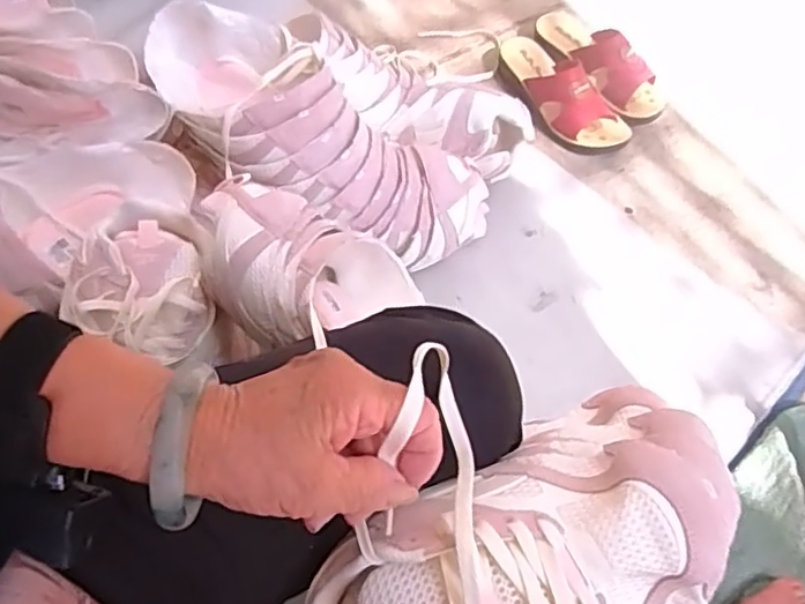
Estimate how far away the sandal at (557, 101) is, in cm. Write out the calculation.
Edges: (510, 35), (606, 153)
Physical size ≈ 20.9 cm
Size in pixels = √((606 − 510)² + (153 − 35)²) = 152 px
Focal length ≈ 700 px
Depth = focal length × physical size ÷ size in pixels = 700 × 20.9 ÷ 152 = 96.2 cm
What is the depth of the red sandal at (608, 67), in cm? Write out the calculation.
Edges: (547, 12), (662, 114)
Physical size ≈ 22.0 cm
Size in pixels = √((662 − 547)² + (114 − 12)²) = 154 px
Depth = focal length × physical size ÷ size in pixels = 700 × 22.0 ÷ 154 = 100.0 cm
